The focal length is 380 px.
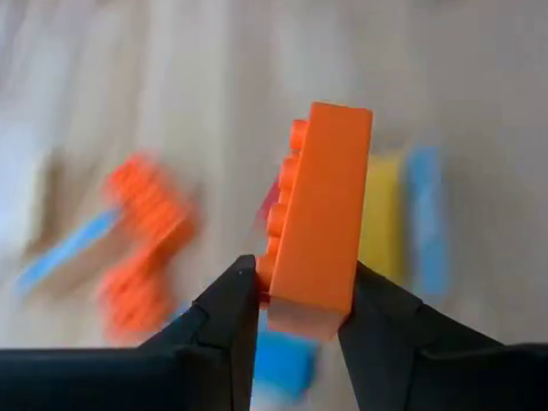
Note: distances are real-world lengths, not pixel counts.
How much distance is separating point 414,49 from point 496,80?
5.1 cm

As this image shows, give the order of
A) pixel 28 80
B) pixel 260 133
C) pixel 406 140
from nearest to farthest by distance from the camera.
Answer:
pixel 406 140, pixel 260 133, pixel 28 80

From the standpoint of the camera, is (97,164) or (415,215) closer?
(415,215)

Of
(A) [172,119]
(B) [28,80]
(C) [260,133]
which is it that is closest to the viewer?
(C) [260,133]

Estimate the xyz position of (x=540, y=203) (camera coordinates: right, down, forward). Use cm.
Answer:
(12.9, -0.1, 18.6)

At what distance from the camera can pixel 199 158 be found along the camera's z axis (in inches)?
9.81

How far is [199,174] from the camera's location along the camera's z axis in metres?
0.24

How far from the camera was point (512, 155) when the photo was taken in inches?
7.83

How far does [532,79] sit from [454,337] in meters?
0.21

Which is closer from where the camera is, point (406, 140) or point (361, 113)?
point (361, 113)

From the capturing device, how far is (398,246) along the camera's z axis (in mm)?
191

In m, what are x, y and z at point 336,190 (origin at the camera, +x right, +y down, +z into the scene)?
(0.017, -0.004, 0.102)

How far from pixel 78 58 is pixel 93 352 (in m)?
0.36

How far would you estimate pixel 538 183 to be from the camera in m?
0.19

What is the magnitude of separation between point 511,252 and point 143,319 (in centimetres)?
18.4

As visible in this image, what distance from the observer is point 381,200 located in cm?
18.7

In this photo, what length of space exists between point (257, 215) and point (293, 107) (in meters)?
0.08

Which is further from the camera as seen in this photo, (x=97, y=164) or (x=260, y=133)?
(x=97, y=164)

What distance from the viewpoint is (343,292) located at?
0.09m

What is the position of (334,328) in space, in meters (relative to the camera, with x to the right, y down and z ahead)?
(0.015, 0.031, 0.094)

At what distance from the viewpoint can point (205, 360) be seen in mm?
44

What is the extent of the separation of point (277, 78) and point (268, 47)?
0.03m

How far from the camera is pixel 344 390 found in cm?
17.5
